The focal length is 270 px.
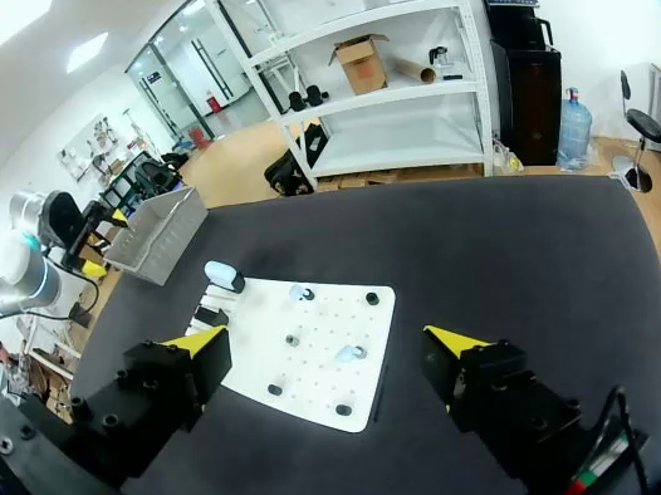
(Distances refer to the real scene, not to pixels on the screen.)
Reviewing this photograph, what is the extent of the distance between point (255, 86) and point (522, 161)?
1590 mm

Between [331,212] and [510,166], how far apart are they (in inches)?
49.67

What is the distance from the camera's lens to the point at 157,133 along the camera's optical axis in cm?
351.2

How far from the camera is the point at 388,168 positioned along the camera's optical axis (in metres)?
1.51

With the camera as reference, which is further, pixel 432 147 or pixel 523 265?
pixel 432 147

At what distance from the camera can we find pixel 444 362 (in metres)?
0.08

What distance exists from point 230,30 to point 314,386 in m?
1.58

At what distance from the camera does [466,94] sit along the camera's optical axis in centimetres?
135.0

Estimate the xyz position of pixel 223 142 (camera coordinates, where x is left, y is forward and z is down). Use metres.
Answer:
(1.664, 3.643, -1.608)

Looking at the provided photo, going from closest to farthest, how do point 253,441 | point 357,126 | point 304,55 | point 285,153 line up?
point 253,441 < point 304,55 < point 357,126 < point 285,153

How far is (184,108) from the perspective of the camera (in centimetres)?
345.6

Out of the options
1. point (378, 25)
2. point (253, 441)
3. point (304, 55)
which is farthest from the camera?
point (304, 55)

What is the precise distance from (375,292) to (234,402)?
0.709 ft

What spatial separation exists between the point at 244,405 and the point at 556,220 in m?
0.44

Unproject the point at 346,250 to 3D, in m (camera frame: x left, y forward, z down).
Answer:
(-0.021, 0.353, 0.004)

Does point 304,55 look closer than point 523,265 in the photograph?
No

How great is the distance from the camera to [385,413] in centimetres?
20.8

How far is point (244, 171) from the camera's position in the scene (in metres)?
2.53

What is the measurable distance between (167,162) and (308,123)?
2730 mm

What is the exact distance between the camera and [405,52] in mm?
1233

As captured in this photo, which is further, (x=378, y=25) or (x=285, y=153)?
(x=285, y=153)

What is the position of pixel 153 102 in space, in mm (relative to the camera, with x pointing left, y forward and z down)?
(2778, 3013, -2240)

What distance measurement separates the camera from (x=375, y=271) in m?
0.31
